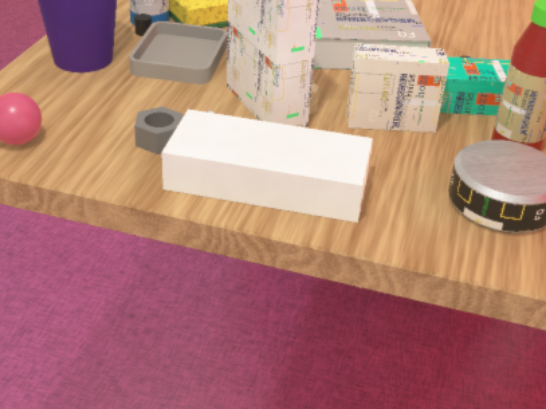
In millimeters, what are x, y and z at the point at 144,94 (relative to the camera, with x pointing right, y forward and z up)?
(-120, 742, 102)

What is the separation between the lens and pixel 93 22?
736 millimetres

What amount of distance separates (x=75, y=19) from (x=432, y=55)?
1.060 feet

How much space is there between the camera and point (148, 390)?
1.556 meters

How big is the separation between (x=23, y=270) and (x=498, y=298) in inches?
56.85

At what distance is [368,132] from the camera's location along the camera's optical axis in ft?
2.330

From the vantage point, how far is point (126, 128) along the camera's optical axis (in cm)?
69.4

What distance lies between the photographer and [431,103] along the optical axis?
697 millimetres

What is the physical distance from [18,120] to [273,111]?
8.19 inches

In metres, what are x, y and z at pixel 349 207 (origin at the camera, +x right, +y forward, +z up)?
(0.057, 0.596, -0.002)

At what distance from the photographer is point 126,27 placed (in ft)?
2.808

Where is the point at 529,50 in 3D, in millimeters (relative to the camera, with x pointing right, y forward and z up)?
(207, 639, 125)

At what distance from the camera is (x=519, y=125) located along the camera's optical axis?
0.673 meters

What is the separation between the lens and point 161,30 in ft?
2.748

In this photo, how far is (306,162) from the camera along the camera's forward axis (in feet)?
1.971

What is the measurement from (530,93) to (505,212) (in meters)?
0.124
